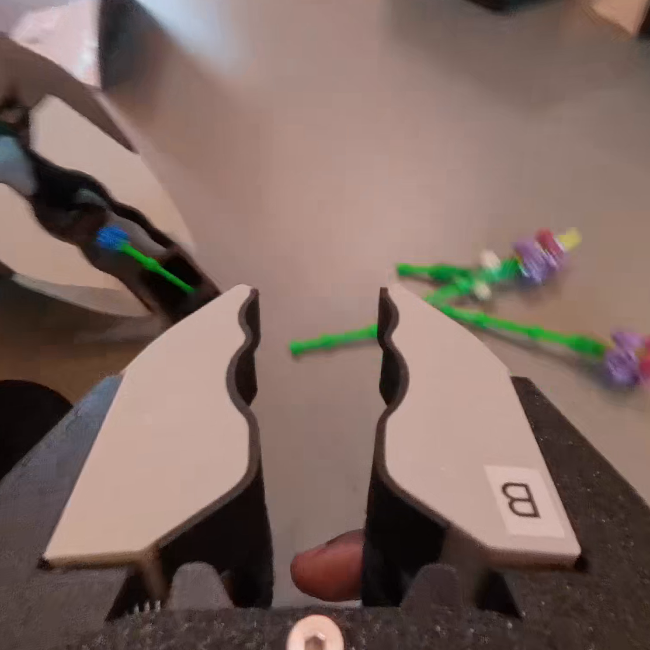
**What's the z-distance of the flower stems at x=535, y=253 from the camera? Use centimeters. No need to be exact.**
20 cm.

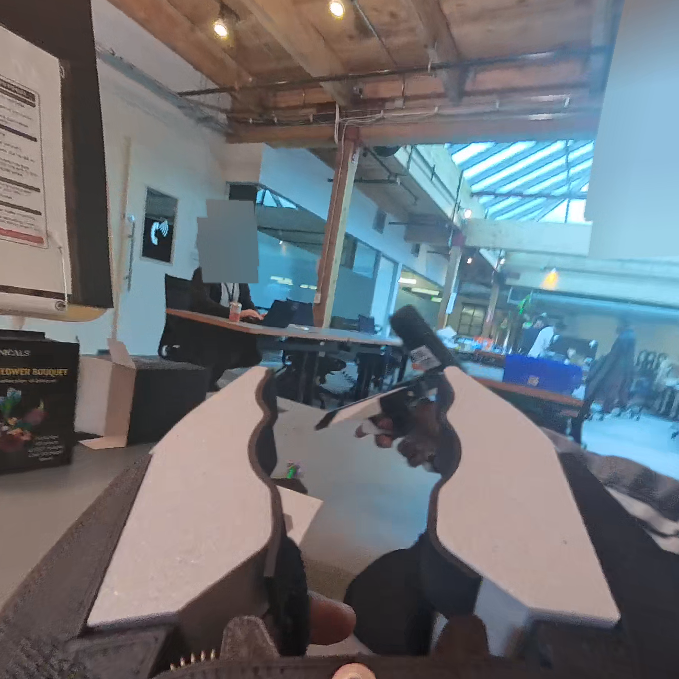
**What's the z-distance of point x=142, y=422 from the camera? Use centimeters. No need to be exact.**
54 cm.

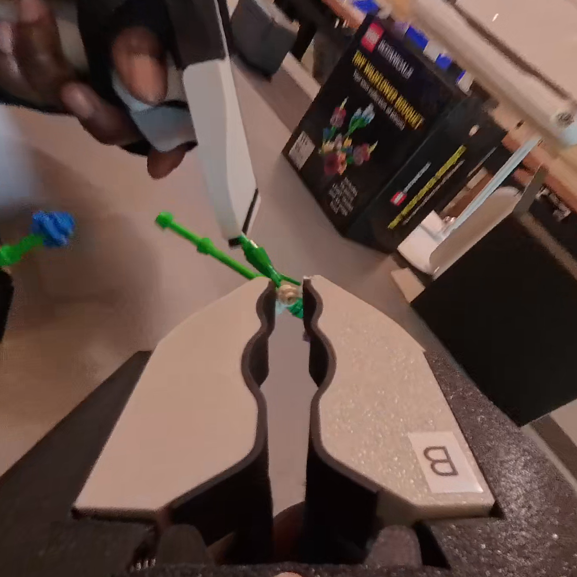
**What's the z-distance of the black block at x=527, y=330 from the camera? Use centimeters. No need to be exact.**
28 cm.

